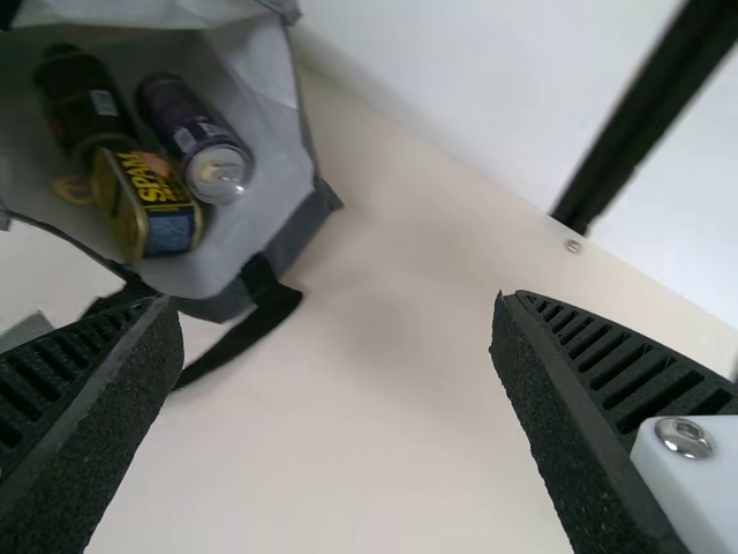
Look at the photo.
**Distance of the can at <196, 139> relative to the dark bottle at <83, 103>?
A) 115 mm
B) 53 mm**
A) 115 mm

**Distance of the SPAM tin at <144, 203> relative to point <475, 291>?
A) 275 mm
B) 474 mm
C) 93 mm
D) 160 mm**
A) 275 mm

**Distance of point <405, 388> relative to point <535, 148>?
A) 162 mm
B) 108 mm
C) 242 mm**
C) 242 mm

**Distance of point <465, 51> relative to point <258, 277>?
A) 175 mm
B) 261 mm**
B) 261 mm

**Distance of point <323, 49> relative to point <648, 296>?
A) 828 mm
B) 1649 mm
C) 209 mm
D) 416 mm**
D) 416 mm

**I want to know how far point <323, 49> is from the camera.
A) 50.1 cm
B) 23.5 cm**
A) 50.1 cm

